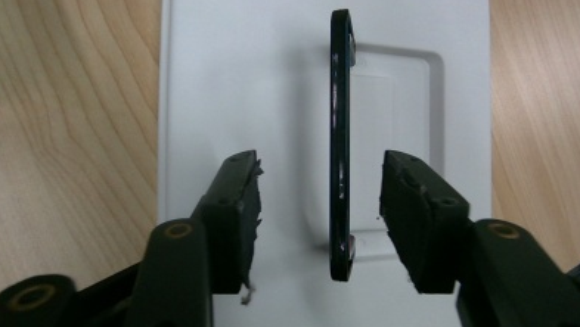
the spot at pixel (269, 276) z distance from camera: 15.1 cm.
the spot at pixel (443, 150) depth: 17.5 cm.
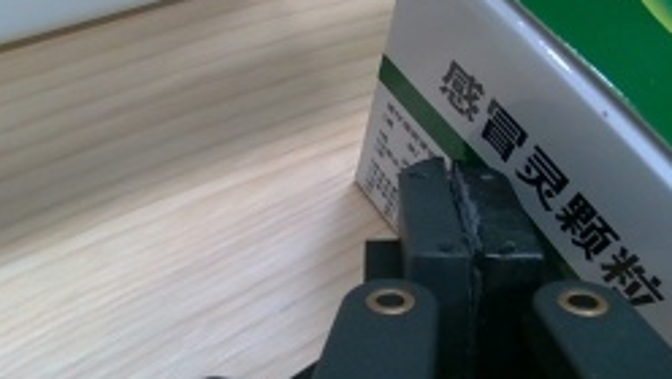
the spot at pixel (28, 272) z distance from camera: 12.6 cm.
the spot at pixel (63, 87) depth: 15.1 cm.
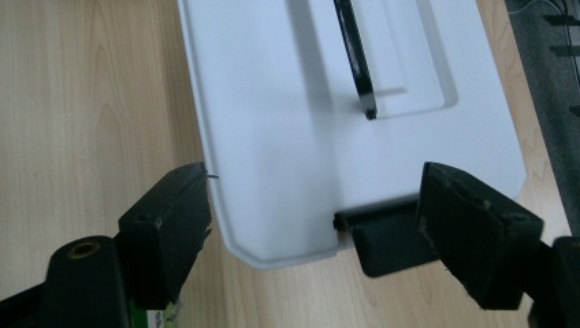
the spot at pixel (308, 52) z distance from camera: 15.8 cm.
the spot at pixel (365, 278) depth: 29.2 cm.
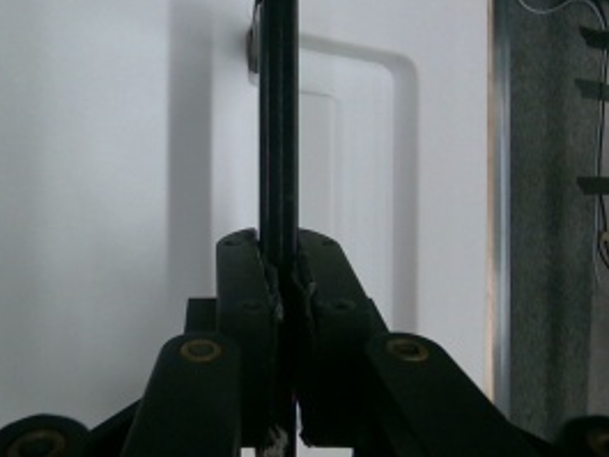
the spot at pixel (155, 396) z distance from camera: 6.0 cm.
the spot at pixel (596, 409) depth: 146.8 cm.
